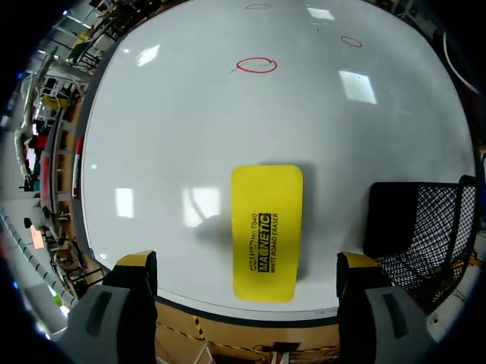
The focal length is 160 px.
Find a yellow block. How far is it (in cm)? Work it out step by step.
Pixel: (266, 191)
Edge pixels: (232, 233), (299, 233)
Apparent size = 299 - 232 = 67 px
True size ≈ 4.7 cm
Depth = focal length * true size / apparent size = 160 * 4.7 / 67 = 11.2 cm
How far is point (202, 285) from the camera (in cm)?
14.6
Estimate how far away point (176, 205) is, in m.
0.148
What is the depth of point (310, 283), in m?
0.125
